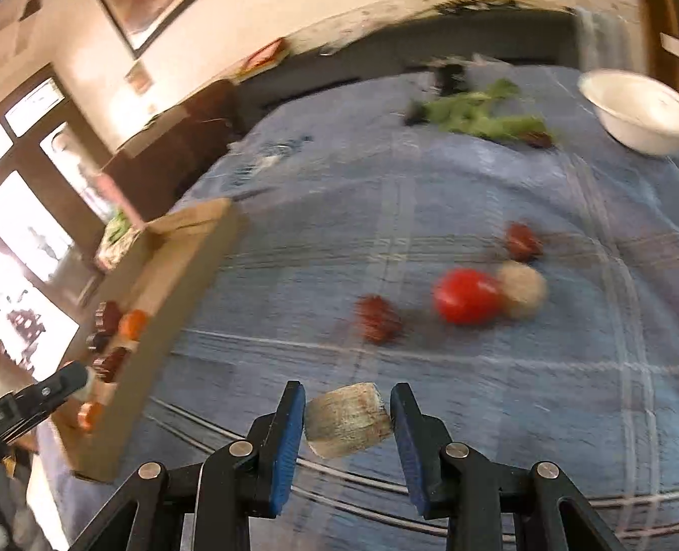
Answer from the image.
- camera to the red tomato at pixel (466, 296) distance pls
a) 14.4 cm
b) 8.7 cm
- a) 14.4 cm
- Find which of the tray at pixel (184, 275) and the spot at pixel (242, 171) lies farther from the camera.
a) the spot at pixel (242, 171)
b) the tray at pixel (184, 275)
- a) the spot at pixel (242, 171)
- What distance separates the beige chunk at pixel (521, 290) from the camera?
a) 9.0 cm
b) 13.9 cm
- b) 13.9 cm
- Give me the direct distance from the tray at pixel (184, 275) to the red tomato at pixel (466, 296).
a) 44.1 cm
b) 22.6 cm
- b) 22.6 cm
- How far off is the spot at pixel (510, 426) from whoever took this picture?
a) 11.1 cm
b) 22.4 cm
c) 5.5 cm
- a) 11.1 cm
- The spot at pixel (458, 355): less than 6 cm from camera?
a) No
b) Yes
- a) No
